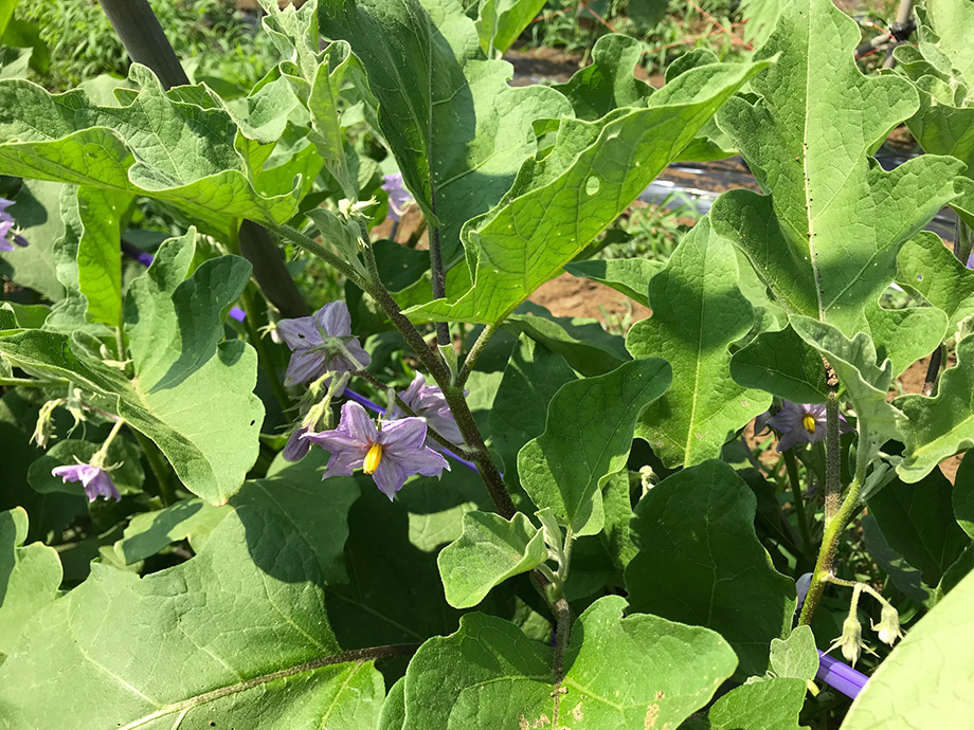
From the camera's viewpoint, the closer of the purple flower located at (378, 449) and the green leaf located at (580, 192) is the green leaf.
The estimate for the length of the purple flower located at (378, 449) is 5.5 centimetres.
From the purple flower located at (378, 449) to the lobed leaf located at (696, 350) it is 13.0 centimetres.
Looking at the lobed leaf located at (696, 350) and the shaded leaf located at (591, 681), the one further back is the lobed leaf.
